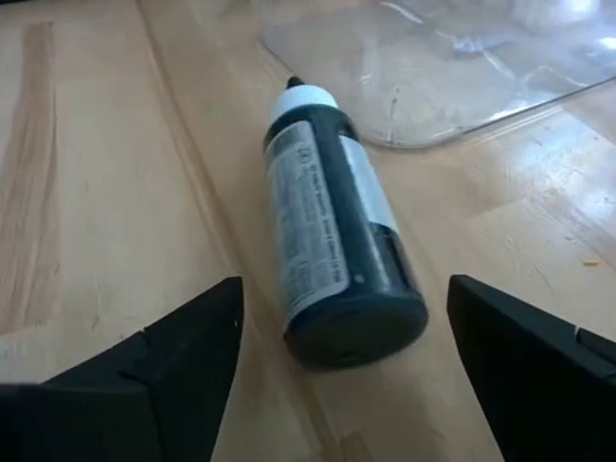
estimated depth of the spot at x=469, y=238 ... 142 mm
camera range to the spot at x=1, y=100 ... 208 mm
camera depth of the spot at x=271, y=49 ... 237 mm
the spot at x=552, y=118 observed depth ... 187 mm
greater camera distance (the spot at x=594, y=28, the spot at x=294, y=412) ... the spot at x=594, y=28
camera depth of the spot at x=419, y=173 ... 164 mm
